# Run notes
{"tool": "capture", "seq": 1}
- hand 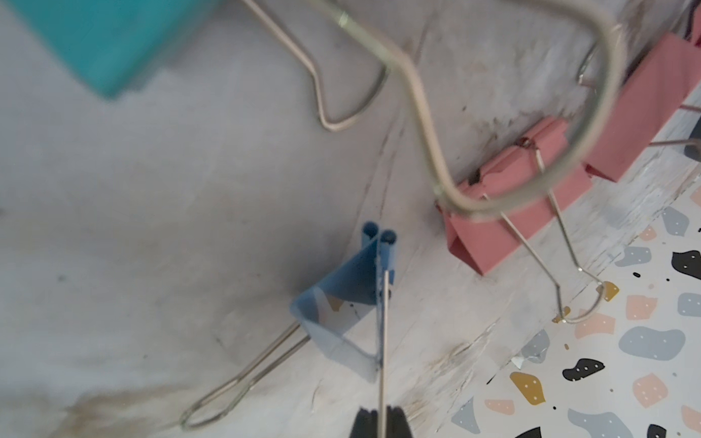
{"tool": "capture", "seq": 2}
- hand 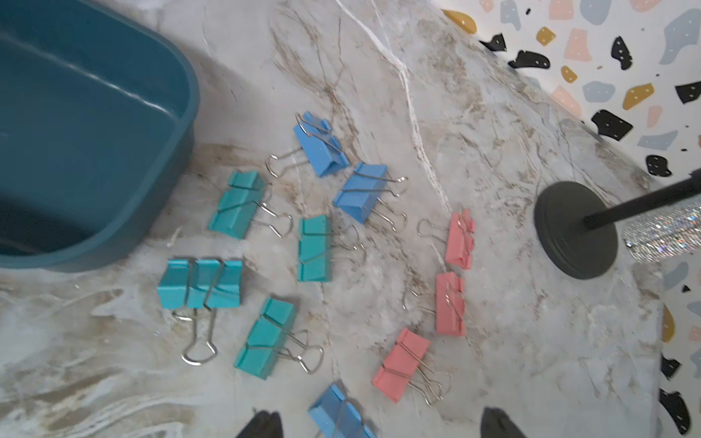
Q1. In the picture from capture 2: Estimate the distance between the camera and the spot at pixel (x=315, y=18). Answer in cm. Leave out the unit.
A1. 38.8

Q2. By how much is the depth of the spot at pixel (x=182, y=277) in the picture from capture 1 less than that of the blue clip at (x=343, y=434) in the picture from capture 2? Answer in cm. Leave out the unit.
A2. 16.1

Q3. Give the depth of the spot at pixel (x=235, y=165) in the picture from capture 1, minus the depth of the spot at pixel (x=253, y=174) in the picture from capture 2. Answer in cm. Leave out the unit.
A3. -21.9

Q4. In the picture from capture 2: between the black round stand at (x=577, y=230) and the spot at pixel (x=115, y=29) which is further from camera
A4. black round stand at (x=577, y=230)

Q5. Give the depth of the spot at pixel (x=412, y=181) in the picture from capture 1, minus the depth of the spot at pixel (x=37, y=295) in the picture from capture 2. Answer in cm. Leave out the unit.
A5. -14.3

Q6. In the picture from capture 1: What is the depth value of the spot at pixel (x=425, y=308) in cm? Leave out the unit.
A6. 15.1

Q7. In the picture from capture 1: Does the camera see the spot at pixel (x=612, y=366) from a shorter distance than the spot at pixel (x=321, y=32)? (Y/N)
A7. N

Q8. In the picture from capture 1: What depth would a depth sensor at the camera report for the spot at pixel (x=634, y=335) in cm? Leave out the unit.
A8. 35.3

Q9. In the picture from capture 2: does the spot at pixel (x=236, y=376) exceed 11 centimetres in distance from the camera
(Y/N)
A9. Y

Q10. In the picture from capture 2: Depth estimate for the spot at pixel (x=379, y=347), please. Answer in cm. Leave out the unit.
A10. 28.5

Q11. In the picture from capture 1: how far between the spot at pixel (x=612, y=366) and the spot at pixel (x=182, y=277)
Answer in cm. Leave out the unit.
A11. 45.3

